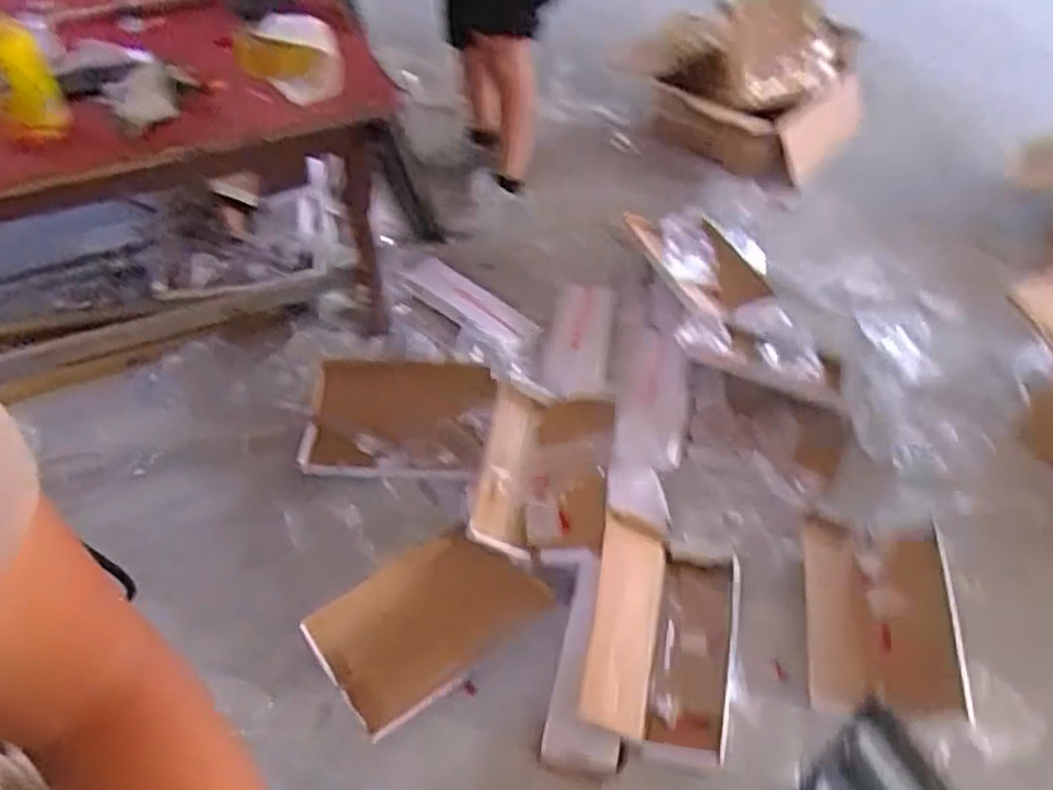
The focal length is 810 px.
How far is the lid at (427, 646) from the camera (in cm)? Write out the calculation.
Edge pixels: (349, 705), (535, 575)
Actual size ≈ 40.9 cm
Size in the image = sqrt((535 - 349)^2 + (705 - 575)^2) = 227 px
Distance = focal length * actual size / size in the image = 810 * 40.9 / 227 = 145.9 cm
